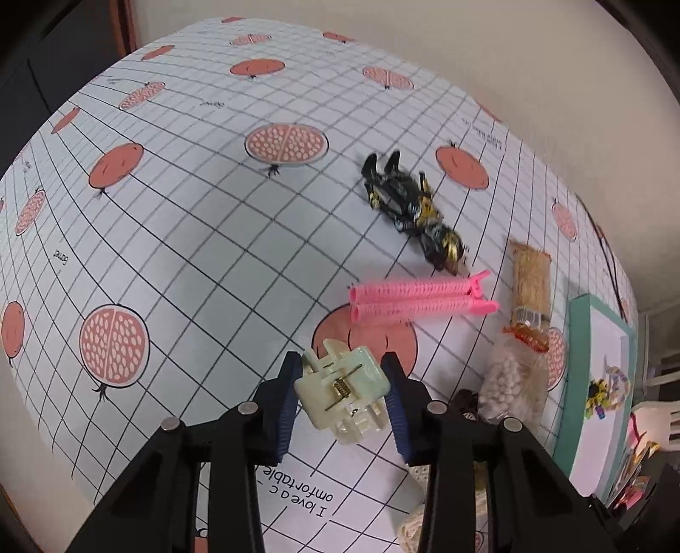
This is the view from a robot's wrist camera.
**How far from the camera would you say the spot at (226, 316) is?
A: 29.4 cm B: 15.0 cm C: 7.7 cm D: 3.9 cm**
B: 15.0 cm

**How far from the camera would you say the spot at (359, 406) is?
A: 16.8 cm B: 9.9 cm**
B: 9.9 cm

**How far from the camera would you say the spot at (179, 308) is?
A: 9.0 cm B: 23.6 cm C: 14.5 cm D: 5.5 cm**
C: 14.5 cm

**How far from the camera would you say the spot at (304, 421) is?
A: 24.6 cm B: 14.2 cm**
B: 14.2 cm

